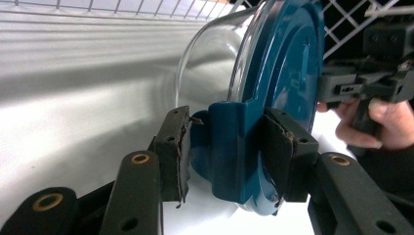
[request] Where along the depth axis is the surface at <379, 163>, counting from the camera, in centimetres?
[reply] 26.5 centimetres
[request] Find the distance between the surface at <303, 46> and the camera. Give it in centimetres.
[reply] 15.3 centimetres
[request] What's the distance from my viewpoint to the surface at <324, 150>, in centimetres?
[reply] 35.1 centimetres
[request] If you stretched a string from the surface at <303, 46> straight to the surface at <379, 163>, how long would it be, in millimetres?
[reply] 215 millimetres
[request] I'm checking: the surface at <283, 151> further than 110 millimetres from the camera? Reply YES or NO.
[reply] NO
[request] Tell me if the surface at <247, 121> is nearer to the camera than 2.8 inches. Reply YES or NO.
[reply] NO
